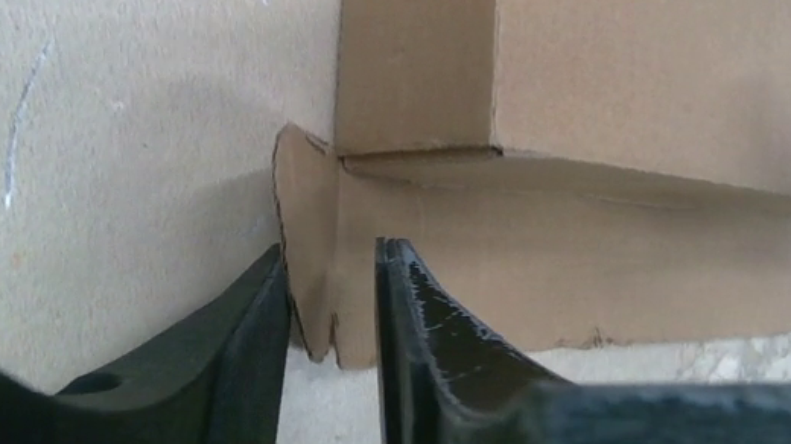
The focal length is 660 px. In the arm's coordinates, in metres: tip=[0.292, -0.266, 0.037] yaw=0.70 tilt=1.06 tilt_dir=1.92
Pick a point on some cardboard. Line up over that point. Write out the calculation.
Cardboard: pixel (650, 22)
Where the gripper would land: (293, 245)
Error right in the image ≈ 0.059 m
Error up in the image ≈ 0.053 m
Image right, in the arm's axes = (cos(yaw), sin(yaw)) = (cos(0.70), sin(0.70)) = (0.765, 0.644)
Image up, in the arm's axes = (-sin(yaw), cos(yaw)) = (-0.644, 0.765)
Move = error right × image right + error up × image up = 0.059 × (0.765, 0.644) + 0.053 × (-0.644, 0.765) = (0.011, 0.079) m
New position = tip + move = (0.292, -0.266) + (0.011, 0.079) = (0.303, -0.187) m
Distance to move = √(0.011² + 0.079²) = 0.080 m
Lined up before moving (within 0.02 m)? 0.080 ≥ 0.02, so no
